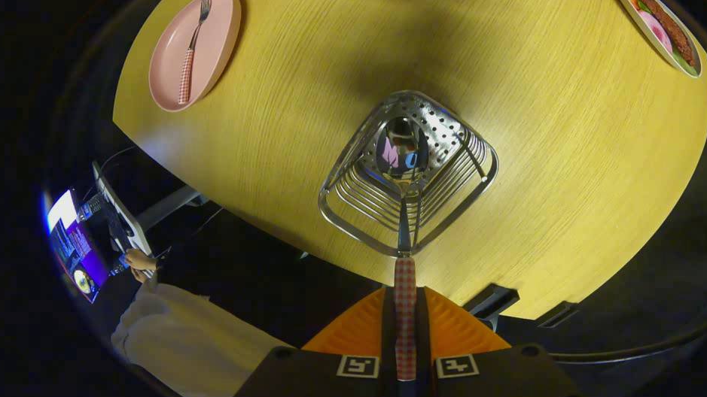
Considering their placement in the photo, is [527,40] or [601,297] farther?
[601,297]

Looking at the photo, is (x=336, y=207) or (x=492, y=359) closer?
(x=492, y=359)

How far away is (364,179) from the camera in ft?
0.770

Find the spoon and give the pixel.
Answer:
(403,163)

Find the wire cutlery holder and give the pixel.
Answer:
[447, 204]

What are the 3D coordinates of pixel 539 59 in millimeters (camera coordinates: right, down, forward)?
(151, -143, 134)

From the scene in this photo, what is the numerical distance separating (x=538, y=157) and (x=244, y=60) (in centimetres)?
33.4

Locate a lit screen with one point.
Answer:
(74,250)

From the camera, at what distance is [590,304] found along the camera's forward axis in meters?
0.255

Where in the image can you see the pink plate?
[214,58]

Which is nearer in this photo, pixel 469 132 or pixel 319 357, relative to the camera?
pixel 319 357

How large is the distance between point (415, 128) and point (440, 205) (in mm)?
92

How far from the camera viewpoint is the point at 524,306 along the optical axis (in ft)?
0.925

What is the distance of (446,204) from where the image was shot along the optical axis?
0.234 m

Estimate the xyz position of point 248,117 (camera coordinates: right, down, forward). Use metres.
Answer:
(-0.127, -0.103, 0.254)

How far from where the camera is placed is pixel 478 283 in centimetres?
27.8

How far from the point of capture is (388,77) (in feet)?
0.625

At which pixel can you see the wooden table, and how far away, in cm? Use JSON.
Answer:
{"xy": [560, 140], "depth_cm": 16.3}

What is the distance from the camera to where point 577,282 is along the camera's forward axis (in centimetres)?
23.3

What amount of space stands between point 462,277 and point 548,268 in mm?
120

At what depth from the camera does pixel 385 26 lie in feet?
0.545

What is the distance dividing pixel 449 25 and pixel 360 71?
94 millimetres
